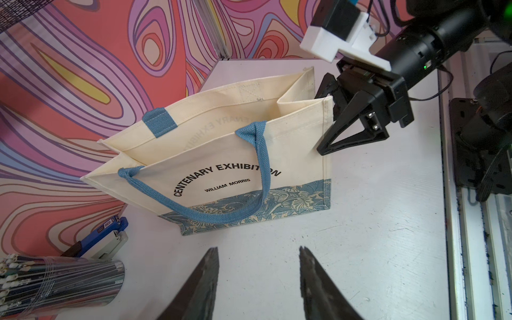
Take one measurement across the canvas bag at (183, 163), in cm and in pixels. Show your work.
Physical size: about 32.4 cm
Opposite edges: (85, 182), (321, 138)
Size in the image = sqrt((321 - 85)^2 + (182 - 138)^2) = 240 px
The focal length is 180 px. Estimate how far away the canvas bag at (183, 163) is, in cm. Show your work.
Depth = focal length * physical size / size in the image = 180 * 32.4 / 240 = 24.3 cm
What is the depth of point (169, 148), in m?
0.312
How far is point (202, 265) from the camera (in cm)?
8.1
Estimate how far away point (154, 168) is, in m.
0.235
